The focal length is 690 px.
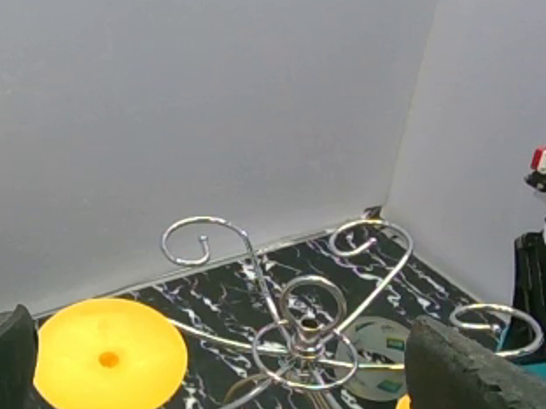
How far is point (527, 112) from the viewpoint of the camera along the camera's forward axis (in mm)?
913

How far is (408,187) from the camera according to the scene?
3.727 feet

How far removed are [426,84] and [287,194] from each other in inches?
10.48

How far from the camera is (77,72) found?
75.9 centimetres

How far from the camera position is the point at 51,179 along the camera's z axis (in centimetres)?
79.8

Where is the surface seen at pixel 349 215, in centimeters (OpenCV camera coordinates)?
(12.4, 2.0, 114.9)

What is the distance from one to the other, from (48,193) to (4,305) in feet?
0.517

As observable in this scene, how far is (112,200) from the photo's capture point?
860mm

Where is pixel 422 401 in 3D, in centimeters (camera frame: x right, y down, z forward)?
(2.9, 3.9, 13.6)

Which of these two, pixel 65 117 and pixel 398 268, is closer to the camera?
pixel 65 117

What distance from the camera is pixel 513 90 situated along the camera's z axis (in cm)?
92.7

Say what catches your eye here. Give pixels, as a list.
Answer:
- wine glass rack [300,332]

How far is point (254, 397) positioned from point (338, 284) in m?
0.268

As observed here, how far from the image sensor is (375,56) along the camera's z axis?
1005 mm

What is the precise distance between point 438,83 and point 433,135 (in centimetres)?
7.9

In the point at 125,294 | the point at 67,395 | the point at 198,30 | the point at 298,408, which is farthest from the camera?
the point at 125,294

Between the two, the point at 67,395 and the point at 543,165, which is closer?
the point at 67,395

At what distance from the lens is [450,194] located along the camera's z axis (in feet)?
3.472
